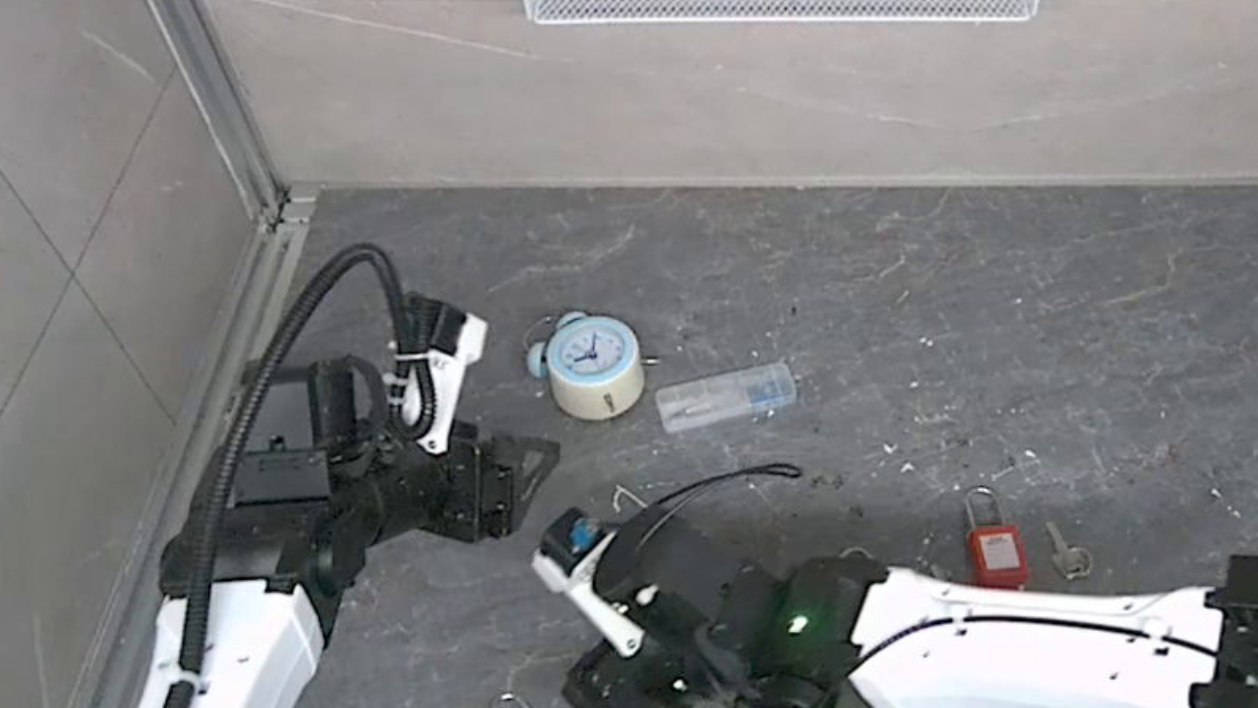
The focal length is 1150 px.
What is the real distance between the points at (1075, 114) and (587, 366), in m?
0.575
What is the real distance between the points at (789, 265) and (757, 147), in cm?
15.0
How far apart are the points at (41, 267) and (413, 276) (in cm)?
33.4
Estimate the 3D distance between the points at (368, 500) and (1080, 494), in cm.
61.7
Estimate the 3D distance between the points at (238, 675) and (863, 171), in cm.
88.7
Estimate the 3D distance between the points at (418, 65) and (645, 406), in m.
0.419
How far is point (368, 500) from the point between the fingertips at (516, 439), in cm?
16.5
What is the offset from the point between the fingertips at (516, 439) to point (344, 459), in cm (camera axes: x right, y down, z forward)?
-6.3, -1.0, -16.2
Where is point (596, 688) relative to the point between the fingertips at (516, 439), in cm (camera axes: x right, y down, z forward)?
7.4, 13.8, -11.4
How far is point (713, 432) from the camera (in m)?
1.042
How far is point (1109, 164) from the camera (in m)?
1.258
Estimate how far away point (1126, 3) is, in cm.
108.8
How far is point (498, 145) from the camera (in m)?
1.226
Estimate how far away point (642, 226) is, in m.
1.212
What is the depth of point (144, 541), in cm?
102.8
